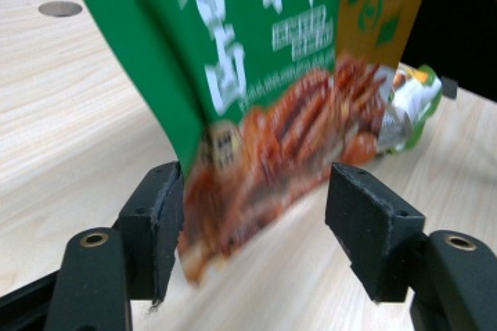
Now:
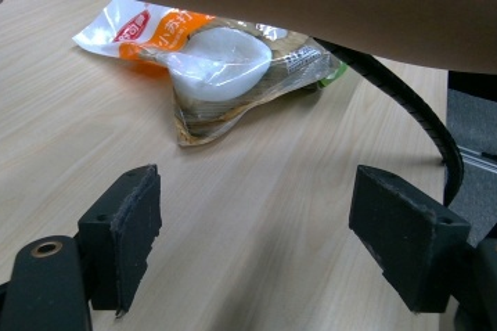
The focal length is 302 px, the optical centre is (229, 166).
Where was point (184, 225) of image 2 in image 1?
[238, 285]
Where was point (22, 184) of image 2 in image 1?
[85, 212]
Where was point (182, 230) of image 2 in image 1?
[235, 291]
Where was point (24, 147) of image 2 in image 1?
[89, 170]
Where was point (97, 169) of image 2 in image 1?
hidden
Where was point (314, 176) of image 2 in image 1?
hidden
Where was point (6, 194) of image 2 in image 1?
[68, 220]
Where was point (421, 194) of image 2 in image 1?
on the gripper
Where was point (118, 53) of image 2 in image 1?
hidden
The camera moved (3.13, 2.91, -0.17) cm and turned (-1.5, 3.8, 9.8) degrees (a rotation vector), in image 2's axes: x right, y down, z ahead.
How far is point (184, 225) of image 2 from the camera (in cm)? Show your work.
Same point in image 1: (238, 285)
Lens distortion: small
Corrected for the turn = (238, 285) rotated by (1.5, -3.8, -9.8) degrees = (237, 274)
Disparity in x = 237 − 184 = 53 px
Pixels from centre = 237 − 229 = 8 px
Depth = (focal length × move right − pixels from centre × move ahead) / disparity = (302 × 3.13 − 8 × (-0.17)) / 53 = (945.26 − (-1.36)) / 53 = 946.62 / 53 = 17.9 cm
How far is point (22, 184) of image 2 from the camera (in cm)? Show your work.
Same point in image 1: (85, 212)
Lens distortion: small
Corrected for the turn = (85, 212) rotated by (1.5, -3.8, -9.8) degrees = (70, 232)
Disparity in x = 70 − 22 = 48 px
Pixels from centre = 70 − 229 = -159 px
Depth = (focal length × move right − pixels from centre × move ahead) / disparity = (302 × 3.13 − (-159) × (-0.17)) / 48 = (945.26 − 27.03) / 48 = 918.23 / 48 = 19.1 cm
